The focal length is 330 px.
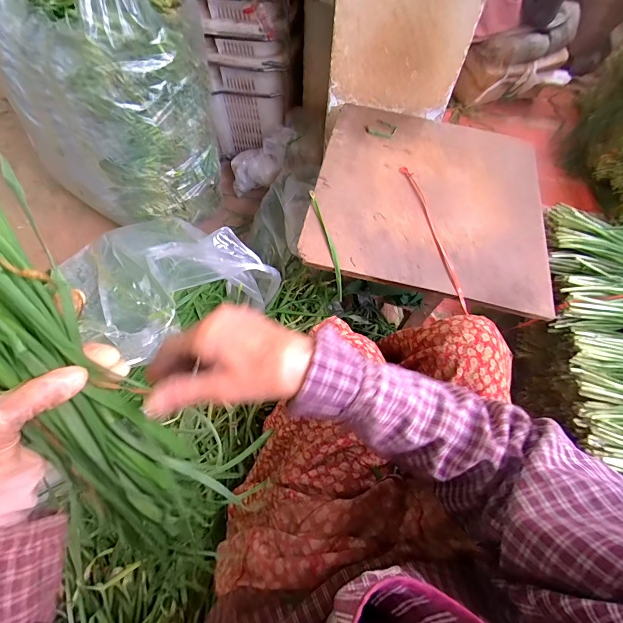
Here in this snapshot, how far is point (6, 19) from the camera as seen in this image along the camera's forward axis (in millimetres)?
663

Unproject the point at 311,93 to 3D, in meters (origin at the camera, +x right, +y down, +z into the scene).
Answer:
(-0.001, -0.722, 1.099)

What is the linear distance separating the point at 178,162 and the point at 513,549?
3.095 feet

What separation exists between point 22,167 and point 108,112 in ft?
2.552

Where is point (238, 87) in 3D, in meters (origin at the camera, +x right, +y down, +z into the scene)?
(-0.220, -0.679, 1.005)

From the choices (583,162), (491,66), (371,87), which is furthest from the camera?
(583,162)

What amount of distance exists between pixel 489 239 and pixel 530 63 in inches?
56.18

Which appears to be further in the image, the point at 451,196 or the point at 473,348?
the point at 451,196

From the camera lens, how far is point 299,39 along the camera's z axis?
39.75 inches

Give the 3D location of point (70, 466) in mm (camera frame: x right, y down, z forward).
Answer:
(-192, 124, 264)

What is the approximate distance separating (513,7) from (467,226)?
4.381ft

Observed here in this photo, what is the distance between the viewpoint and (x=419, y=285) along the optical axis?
536 mm

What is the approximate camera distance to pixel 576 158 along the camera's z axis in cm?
158.3

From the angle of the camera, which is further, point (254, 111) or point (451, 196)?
point (254, 111)

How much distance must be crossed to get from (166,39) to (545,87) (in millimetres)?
1774

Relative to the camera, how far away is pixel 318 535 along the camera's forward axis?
35.9 cm

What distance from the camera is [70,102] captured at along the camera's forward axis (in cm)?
68.5

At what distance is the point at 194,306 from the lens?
75.8 centimetres

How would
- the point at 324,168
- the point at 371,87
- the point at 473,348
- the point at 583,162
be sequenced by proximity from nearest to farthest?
the point at 473,348 < the point at 324,168 < the point at 371,87 < the point at 583,162

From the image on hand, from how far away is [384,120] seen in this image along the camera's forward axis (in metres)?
0.736

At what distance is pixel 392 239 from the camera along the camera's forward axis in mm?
578

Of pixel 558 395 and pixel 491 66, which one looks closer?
pixel 558 395

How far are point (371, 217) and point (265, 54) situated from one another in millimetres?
657
